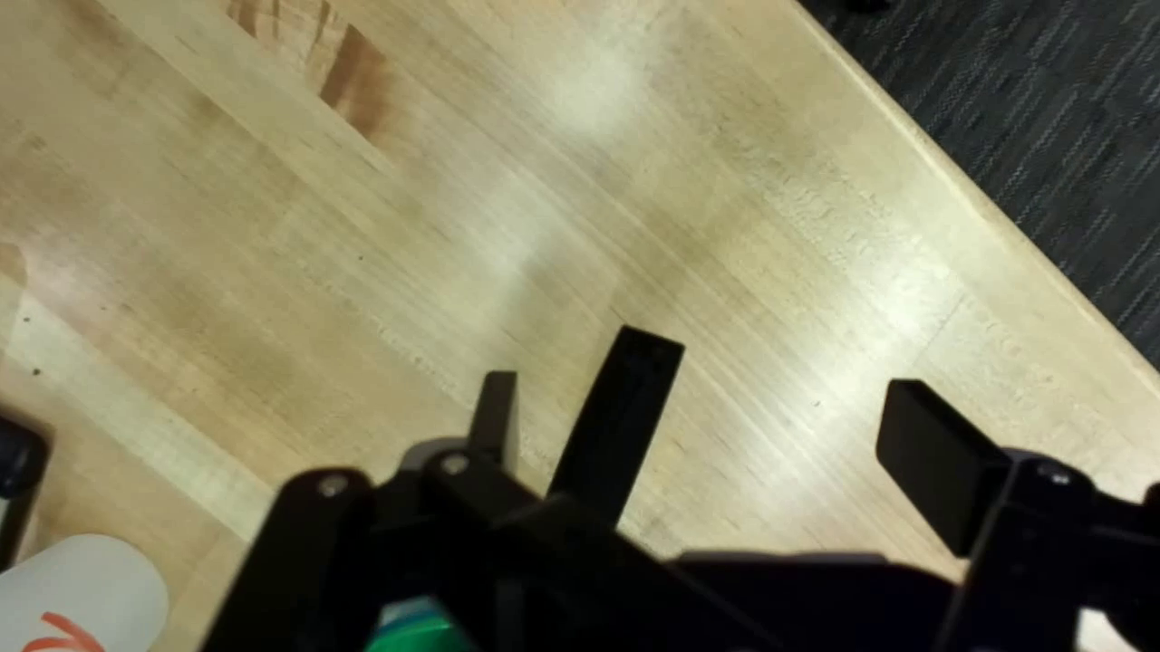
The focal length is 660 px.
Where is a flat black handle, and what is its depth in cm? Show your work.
Position in the image: (621, 417)
Edges: (582, 407), (653, 437)
Span in pixels = √((653 - 582)² + (437 - 407)²) = 77 px
True span ≈ 2.0 cm
Depth = focal length · true span / span in pixels = 660 · 2.0 / 77 = 17.1 cm
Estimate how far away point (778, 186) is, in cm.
23.3
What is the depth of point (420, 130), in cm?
23.5
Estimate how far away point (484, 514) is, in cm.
9.9
